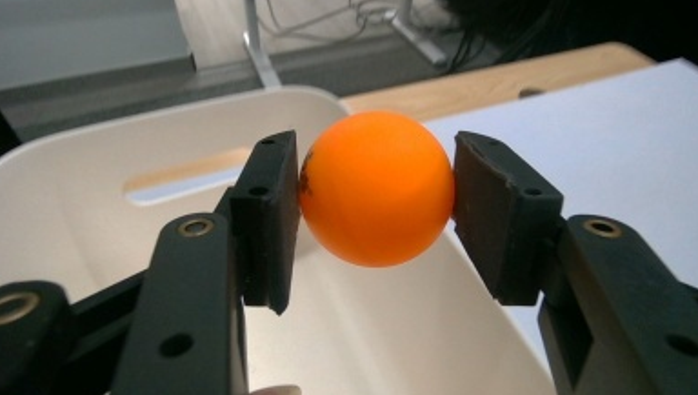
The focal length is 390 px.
The vector from the white bin at (75, 199) to the orange ball at (377, 188) has a length of 20 centimeters.
The vector from pixel (546, 51) to pixel (64, 377) has a length of 184 centimeters.
The vector from pixel (482, 392) to pixel (271, 221) has a length of 14 centimeters.
The vector from pixel (46, 284) to pixel (649, 288) has a length of 10 centimeters.
